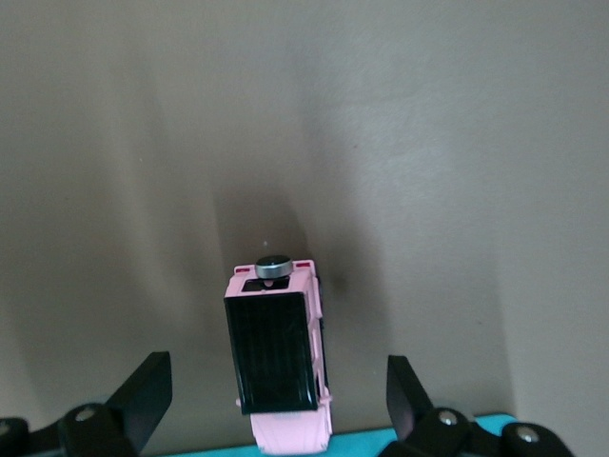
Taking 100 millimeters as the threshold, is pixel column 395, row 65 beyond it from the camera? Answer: yes
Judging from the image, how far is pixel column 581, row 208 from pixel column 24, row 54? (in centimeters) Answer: 35.5 centimeters
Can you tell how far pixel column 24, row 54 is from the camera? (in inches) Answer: 8.9 inches
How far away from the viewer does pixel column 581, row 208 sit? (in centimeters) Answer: 22.3 centimeters
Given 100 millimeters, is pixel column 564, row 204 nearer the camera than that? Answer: no
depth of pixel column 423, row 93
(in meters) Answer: 0.217 meters
